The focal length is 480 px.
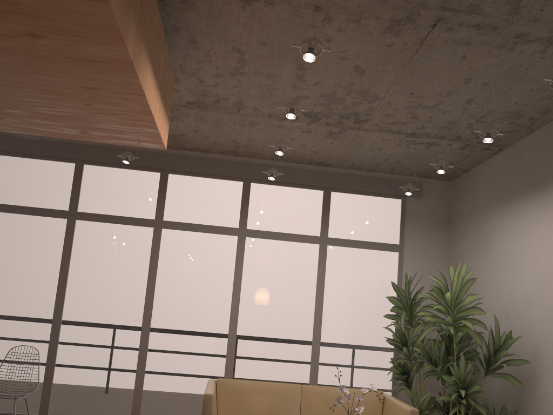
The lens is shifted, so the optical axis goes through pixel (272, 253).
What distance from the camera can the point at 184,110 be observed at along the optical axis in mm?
4741

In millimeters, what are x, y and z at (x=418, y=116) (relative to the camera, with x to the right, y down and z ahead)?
(1352, -1273, 4419)

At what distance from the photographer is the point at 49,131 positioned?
3.42m

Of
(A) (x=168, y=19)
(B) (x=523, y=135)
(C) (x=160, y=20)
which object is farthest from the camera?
(B) (x=523, y=135)

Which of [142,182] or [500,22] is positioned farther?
[142,182]

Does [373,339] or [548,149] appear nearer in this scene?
[548,149]

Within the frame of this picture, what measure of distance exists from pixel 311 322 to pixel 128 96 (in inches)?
148

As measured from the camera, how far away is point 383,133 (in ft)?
16.0

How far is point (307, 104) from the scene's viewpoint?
14.3ft

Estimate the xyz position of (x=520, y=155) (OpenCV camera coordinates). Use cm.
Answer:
(245, -97, 472)

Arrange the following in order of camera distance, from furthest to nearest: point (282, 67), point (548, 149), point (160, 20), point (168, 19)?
point (548, 149)
point (282, 67)
point (168, 19)
point (160, 20)

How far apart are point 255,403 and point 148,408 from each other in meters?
1.74

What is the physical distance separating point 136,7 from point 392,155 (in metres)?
3.76

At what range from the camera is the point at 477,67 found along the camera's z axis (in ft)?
11.6

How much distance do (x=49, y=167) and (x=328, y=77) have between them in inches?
145

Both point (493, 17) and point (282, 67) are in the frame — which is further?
point (282, 67)

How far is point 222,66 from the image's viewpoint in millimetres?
3827

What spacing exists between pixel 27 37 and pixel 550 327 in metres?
4.25

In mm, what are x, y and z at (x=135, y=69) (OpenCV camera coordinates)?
(-696, -936, 2422)

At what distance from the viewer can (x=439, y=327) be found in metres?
4.43

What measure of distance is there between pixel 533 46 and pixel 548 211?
5.19 ft

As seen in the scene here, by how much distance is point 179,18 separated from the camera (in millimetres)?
3253

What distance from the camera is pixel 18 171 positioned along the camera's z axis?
18.7ft
